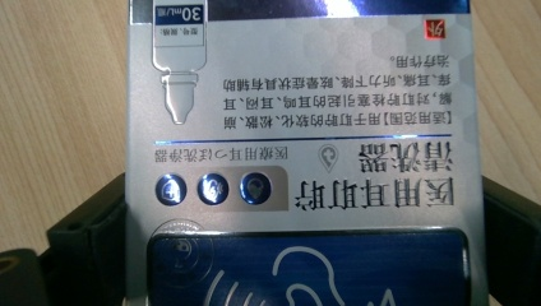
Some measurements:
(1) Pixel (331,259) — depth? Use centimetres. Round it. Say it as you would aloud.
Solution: Seven centimetres.
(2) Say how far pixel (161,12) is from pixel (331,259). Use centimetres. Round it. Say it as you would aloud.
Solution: Eight centimetres.
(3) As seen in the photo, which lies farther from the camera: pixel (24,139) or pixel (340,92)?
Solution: Pixel (24,139).
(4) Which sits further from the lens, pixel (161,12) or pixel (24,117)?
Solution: Pixel (24,117).
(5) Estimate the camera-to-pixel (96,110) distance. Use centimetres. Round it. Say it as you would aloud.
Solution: Eleven centimetres.
